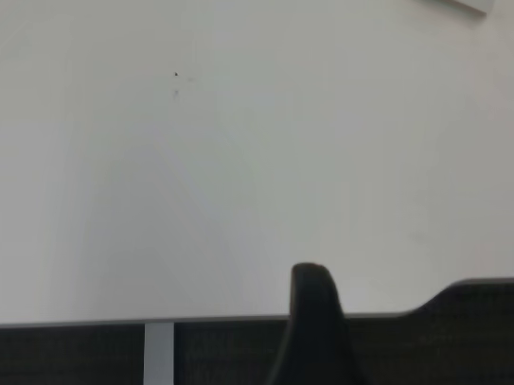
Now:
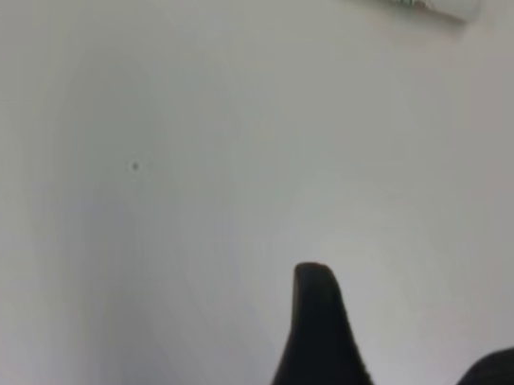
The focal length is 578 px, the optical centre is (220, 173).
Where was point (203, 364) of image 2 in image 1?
[203, 242]
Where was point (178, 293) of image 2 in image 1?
[192, 181]
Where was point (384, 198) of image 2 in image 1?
[392, 137]
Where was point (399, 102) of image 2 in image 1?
[419, 66]
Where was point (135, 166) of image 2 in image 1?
[177, 76]
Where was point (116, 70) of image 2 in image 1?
[178, 0]
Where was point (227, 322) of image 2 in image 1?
[231, 211]
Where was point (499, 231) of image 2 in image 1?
[492, 181]
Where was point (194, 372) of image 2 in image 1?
[193, 246]
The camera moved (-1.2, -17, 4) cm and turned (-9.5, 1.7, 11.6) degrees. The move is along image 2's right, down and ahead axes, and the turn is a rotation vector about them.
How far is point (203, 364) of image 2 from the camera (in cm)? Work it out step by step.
Same point in image 1: (203, 242)
Lens distortion: small
Corrected for the turn = (203, 242) rotated by (9.5, -1.7, -11.6) degrees = (191, 150)
Parallax in y = 150 - 364 = -214 px
Pixels from centre = 150 - 173 = -23 px
Depth = (focal length * move down - pixels from centre * move ahead) / parallax = (578 * (-17) - (-23) * 4) / (-214) = (-9826 - (-92)) / (-214) = -9734 / (-214) = 45.5 cm
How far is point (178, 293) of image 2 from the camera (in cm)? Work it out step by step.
Same point in image 1: (192, 181)
Lens distortion: small
Corrected for the turn = (192, 181) rotated by (9.5, -1.7, -11.6) degrees = (167, 92)
Parallax in y = 92 - 293 = -201 px
Pixels from centre = 92 - 173 = -81 px
Depth = (focal length * move down - pixels from centre * move ahead) / parallax = (578 * (-17) - (-81) * 4) / (-201) = (-9826 - (-324)) / (-201) = -9502 / (-201) = 47.3 cm
